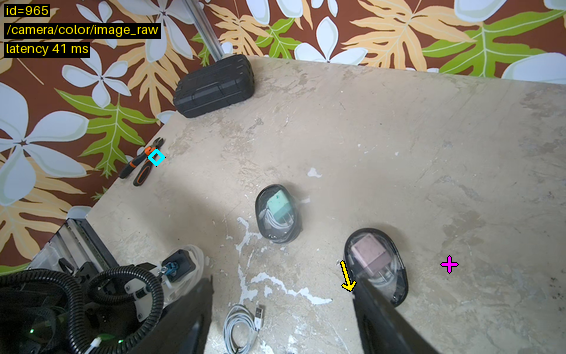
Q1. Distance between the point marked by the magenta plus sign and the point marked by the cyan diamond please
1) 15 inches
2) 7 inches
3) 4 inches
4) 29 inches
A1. 4)

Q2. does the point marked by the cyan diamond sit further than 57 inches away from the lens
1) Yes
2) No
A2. 2)

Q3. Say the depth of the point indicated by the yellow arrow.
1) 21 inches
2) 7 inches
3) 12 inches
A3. 3)

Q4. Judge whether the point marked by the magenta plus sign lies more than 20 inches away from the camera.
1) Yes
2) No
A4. 2)

